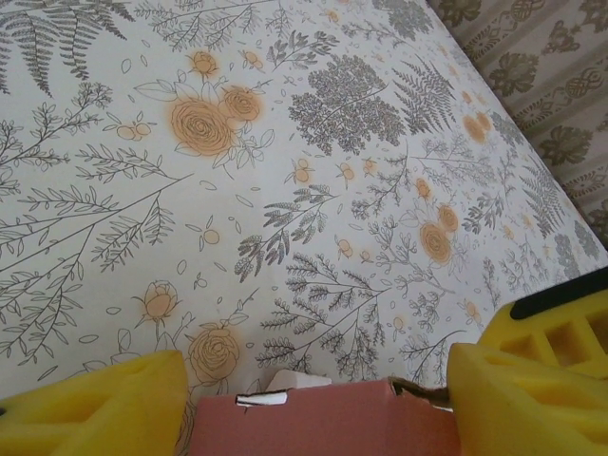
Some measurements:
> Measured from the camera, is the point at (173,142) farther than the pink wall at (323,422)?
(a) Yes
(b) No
(a) Yes
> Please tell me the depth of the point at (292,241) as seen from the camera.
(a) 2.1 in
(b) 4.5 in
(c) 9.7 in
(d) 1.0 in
(c) 9.7 in
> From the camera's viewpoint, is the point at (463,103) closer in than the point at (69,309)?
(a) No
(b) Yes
(a) No
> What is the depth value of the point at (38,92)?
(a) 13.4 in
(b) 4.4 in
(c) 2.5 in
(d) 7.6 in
(d) 7.6 in
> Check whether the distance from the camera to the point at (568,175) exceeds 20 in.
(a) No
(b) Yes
(b) Yes
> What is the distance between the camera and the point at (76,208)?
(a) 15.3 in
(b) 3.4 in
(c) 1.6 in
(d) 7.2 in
(d) 7.2 in
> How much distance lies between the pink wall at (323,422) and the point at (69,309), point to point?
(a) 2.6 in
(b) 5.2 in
(b) 5.2 in
